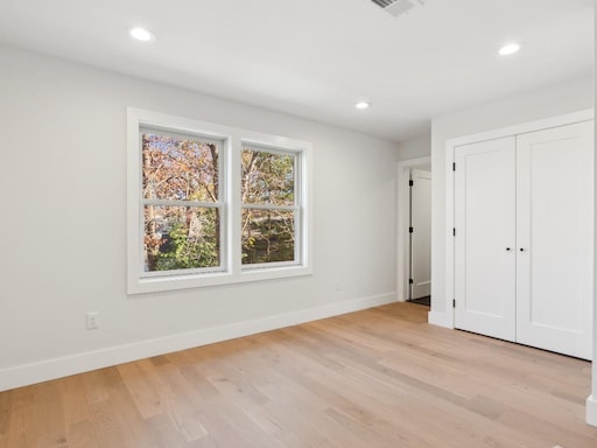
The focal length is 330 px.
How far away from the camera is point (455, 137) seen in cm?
386

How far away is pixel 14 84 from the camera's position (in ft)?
8.10

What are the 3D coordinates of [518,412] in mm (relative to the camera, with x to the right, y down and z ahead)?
(1377, 1180, 2062)

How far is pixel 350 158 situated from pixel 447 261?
1.83 metres

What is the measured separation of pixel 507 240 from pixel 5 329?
14.5 ft

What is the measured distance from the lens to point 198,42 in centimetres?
246

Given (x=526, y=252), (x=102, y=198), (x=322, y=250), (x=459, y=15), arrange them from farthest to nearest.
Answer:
(x=322, y=250)
(x=526, y=252)
(x=102, y=198)
(x=459, y=15)

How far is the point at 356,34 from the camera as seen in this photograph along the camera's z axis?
92.6 inches

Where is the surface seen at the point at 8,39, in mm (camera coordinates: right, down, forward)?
(-2030, -1293, 2380)

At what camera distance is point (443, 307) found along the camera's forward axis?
3.95m

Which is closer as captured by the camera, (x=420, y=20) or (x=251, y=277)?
(x=420, y=20)

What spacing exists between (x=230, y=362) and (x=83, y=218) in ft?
5.56

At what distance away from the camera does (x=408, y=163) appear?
514cm

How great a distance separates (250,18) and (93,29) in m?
1.07

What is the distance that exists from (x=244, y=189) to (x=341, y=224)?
56.6 inches

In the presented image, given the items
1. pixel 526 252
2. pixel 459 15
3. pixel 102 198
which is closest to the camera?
pixel 459 15

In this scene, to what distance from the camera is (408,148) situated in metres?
5.13

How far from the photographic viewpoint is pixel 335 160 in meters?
4.44

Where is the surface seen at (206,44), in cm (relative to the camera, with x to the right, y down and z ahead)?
(-67, -131, 249)

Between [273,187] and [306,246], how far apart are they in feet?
2.73

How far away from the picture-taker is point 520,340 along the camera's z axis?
3307 millimetres

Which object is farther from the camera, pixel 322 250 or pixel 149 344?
pixel 322 250
